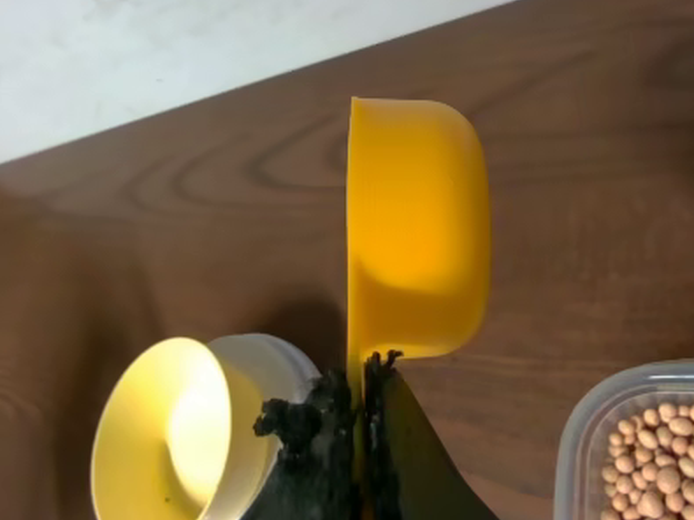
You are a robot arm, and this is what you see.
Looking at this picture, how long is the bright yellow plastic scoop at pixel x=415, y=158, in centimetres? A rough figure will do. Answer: 5 centimetres
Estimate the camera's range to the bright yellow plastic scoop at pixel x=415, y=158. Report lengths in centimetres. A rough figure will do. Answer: 10 centimetres
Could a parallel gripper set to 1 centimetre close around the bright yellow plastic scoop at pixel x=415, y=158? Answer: Nope
